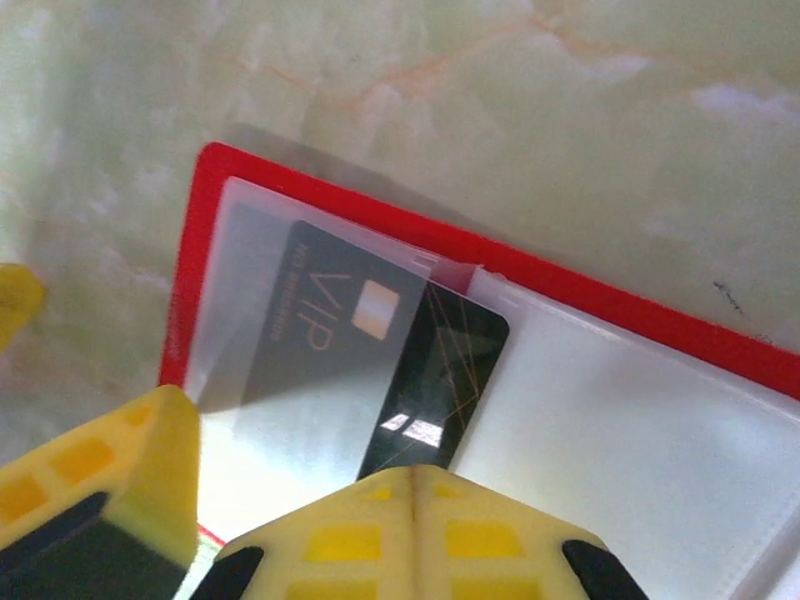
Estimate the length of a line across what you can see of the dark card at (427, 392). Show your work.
Actual size ~ 1.8 cm
Edge pixels: (392, 380), (473, 409)
Size in pixels = sqrt((473 - 392)**2 + (409 - 380)**2) = 86 px
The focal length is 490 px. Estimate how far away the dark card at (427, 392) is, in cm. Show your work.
Depth = focal length * actual size / size in pixels = 490 * 1.8 / 86 = 10.3 cm
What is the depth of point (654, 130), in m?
0.086
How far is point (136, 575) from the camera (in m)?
0.100
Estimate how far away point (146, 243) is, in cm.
14.9
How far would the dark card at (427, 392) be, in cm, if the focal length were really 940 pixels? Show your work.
Depth = focal length * actual size / size in pixels = 940 * 1.8 / 86 = 19.7 cm
